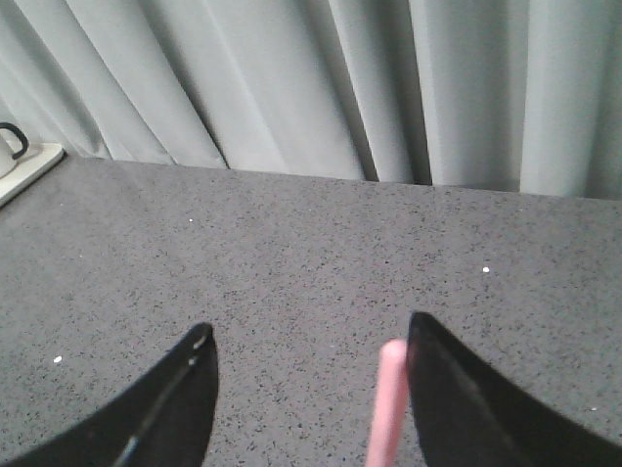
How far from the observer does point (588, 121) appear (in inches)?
15.85

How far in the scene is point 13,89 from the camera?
29.20 inches

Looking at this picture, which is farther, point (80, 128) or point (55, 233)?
point (80, 128)

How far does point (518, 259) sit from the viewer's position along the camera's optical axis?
15.79 inches

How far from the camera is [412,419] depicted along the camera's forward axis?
33.7 cm

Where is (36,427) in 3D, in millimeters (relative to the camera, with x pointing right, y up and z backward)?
(-230, -162, -410)

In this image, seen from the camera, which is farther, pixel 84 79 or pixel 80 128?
pixel 80 128

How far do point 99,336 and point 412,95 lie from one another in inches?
15.13

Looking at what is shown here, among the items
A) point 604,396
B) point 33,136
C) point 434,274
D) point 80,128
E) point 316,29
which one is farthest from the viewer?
point 33,136

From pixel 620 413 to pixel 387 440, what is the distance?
0.661ft

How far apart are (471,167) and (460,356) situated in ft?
1.417

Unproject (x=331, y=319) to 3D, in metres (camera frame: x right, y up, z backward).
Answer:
(0.017, -0.073, -0.409)

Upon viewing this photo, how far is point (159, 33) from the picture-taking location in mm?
538

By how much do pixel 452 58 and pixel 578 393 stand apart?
0.276 meters

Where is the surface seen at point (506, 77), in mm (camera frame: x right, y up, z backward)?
(169, 135, -419)

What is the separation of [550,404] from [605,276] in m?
0.118

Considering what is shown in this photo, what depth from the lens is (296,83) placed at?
0.480 metres

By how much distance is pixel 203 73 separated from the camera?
0.545 meters

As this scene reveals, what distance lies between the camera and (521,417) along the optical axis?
0.072 m

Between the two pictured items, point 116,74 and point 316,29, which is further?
point 116,74

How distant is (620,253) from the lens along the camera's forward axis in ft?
1.248

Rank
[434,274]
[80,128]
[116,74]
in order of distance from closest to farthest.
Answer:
[434,274] → [116,74] → [80,128]

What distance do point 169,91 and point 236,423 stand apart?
38.9cm
